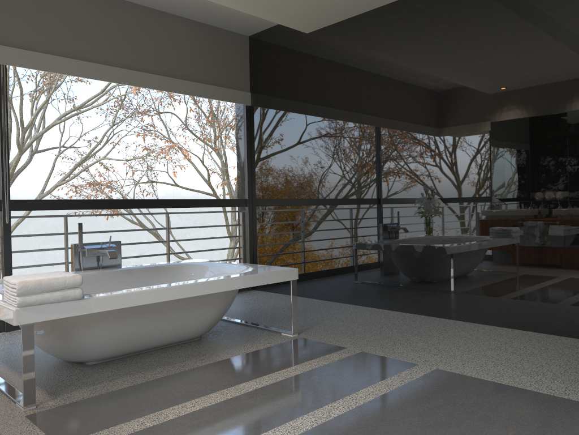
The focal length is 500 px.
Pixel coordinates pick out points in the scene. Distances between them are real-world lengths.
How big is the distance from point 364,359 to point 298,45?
351cm

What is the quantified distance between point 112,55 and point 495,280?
3.93 m

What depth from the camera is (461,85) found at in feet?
13.3

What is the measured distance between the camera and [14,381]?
2879 millimetres

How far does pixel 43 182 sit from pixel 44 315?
12.0 ft

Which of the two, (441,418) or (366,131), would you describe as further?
(366,131)

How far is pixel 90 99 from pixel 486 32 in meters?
15.2

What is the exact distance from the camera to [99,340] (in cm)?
302

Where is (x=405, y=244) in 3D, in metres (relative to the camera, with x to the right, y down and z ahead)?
(1.03, 0.28, 4.47)

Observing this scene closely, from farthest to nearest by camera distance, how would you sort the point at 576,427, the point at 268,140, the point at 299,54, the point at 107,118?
1. the point at 107,118
2. the point at 268,140
3. the point at 299,54
4. the point at 576,427

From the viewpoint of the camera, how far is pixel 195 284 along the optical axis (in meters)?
3.14

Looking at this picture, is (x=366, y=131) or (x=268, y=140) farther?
(x=268, y=140)

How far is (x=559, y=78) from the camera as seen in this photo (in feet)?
11.6

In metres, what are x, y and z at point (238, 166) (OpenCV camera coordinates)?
(-1.03, -0.93, 10.25)

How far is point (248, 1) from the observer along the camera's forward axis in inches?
174

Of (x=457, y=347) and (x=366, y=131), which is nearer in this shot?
(x=457, y=347)

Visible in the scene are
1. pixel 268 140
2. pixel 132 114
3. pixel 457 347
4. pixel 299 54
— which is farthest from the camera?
pixel 132 114

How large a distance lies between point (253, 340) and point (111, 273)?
1.26 m

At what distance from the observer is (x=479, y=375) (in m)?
2.79

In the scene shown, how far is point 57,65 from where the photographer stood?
4.38m

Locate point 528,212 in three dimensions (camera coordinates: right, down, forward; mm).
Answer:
(1767, -3, 3709)

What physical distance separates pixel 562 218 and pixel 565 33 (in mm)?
1290

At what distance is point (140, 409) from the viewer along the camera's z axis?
243 cm
